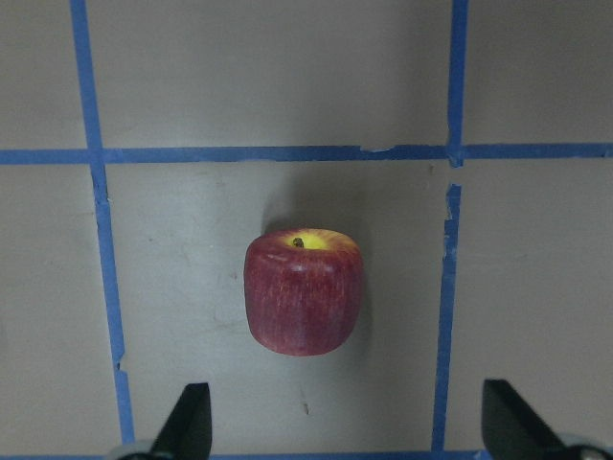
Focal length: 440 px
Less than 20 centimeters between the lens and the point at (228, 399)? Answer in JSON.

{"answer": false}

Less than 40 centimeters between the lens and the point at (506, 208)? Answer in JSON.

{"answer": true}

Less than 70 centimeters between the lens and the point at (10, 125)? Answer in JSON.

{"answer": true}

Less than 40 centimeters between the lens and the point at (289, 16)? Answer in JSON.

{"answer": true}

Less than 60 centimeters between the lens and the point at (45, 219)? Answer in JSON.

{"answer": true}

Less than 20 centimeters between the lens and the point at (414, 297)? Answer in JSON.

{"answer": false}

